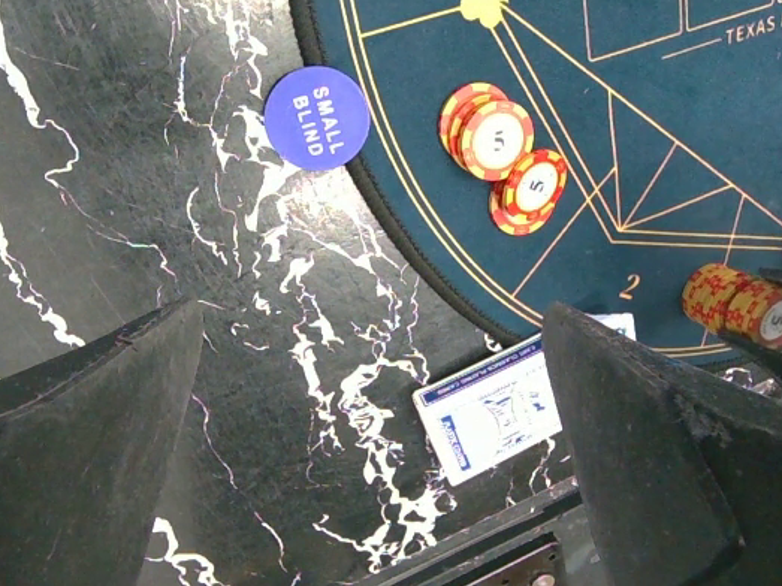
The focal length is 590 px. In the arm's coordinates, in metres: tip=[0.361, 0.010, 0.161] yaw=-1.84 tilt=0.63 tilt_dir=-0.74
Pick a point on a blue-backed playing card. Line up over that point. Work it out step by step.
Blue-backed playing card: pixel (497, 407)
Going straight down, the gripper lands at: (277, 188)
Gap right in the picture ≈ 0.119 m
Gap up in the picture ≈ -0.134 m
Picture right, in the arm's axes = (cos(yaw), sin(yaw)) = (cos(-1.84), sin(-1.84)) = (-0.266, -0.964)
Picture up, in the arm's axes = (-sin(yaw), cos(yaw)) = (0.964, -0.266)
Move = gap right × picture right + gap up × picture up = 0.119 × (-0.266, -0.964) + (-0.134) × (0.964, -0.266) = (-0.161, -0.079) m
Goal = tip + move = (0.361, 0.010) + (-0.161, -0.079) = (0.200, -0.069) m
Length of the move = √((-0.161)² + (-0.079)²) = 0.179 m
Lined up before the move (within 0.02 m)? 0.179 ≥ 0.02, so no
